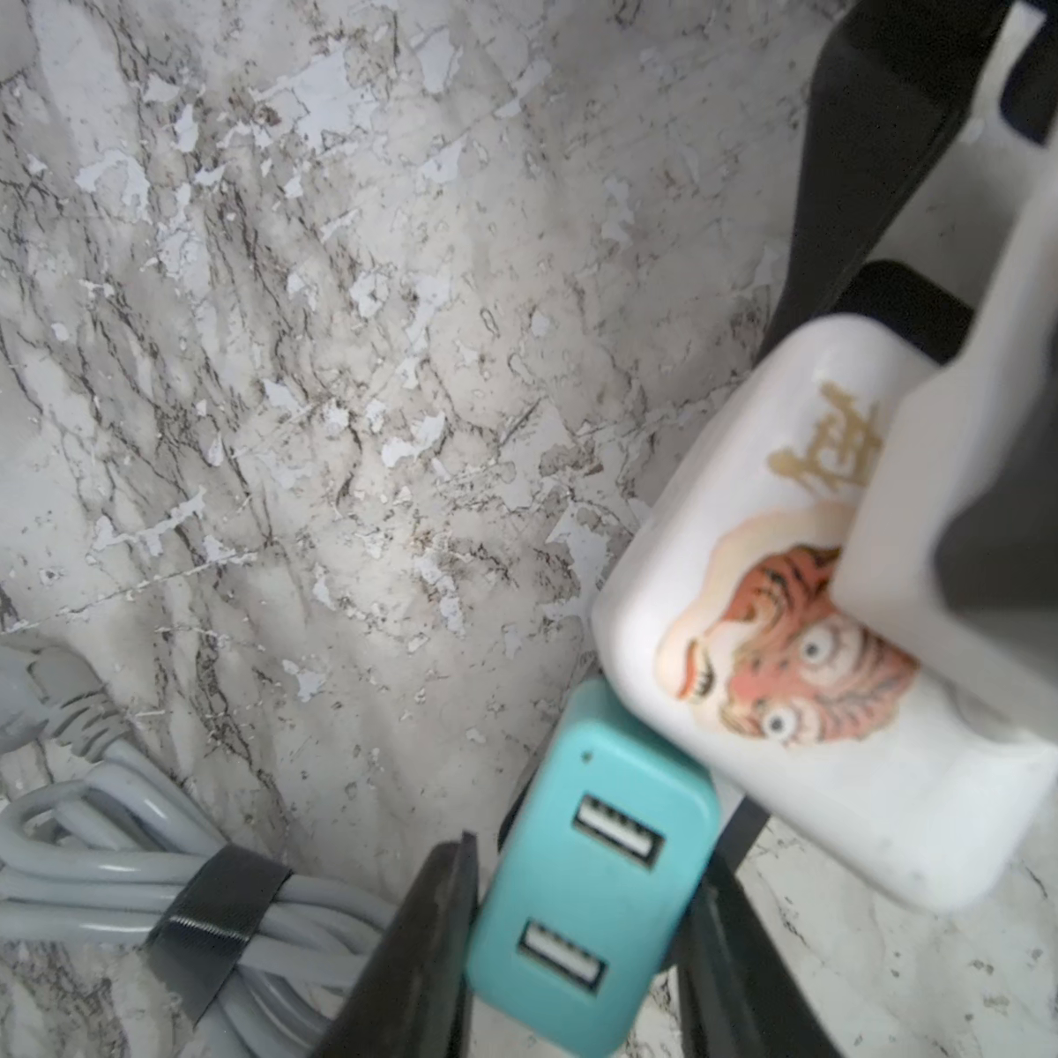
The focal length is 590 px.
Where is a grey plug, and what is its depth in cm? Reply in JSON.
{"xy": [11, 689], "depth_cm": 20.6}
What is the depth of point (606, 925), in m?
0.077
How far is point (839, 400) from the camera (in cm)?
7.2
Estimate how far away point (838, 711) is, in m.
0.067
